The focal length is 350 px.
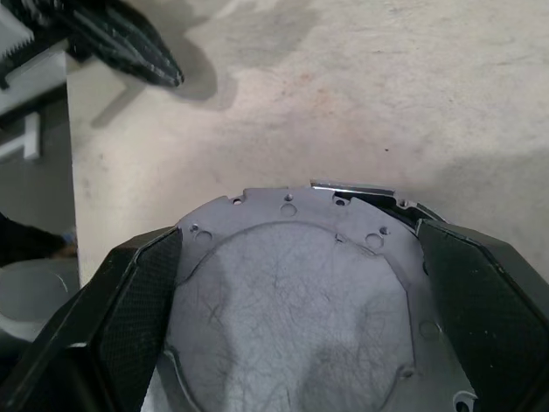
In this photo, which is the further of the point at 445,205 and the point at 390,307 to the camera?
the point at 445,205

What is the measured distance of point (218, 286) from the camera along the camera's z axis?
0.093 m

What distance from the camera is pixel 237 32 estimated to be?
8.40 inches

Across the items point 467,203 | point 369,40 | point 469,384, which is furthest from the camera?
point 369,40

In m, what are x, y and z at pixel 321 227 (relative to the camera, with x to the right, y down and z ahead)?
(0.014, 0.006, 0.101)

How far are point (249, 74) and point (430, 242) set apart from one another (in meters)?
0.146

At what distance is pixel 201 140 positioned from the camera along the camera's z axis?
0.186 metres

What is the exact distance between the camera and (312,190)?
4.30 inches

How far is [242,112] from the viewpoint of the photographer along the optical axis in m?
0.187

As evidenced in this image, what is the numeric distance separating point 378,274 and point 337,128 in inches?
3.53

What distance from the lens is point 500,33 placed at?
0.524ft

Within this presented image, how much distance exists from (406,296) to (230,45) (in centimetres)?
18.3

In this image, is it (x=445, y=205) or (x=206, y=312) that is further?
(x=445, y=205)

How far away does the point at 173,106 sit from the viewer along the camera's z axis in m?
0.203

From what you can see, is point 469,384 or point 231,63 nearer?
point 469,384

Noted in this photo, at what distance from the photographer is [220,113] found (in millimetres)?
191

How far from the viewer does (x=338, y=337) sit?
84 millimetres

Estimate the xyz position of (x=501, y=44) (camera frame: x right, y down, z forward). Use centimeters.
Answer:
(10.3, -7.4, 15.7)

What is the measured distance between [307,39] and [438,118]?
90 mm

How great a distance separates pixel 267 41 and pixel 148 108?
8.2 centimetres

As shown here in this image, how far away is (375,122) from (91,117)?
0.174 metres

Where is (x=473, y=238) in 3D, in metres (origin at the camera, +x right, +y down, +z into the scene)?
(0.044, 0.007, 0.077)

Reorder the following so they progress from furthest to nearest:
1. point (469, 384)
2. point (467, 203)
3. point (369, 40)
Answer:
point (369, 40) → point (467, 203) → point (469, 384)
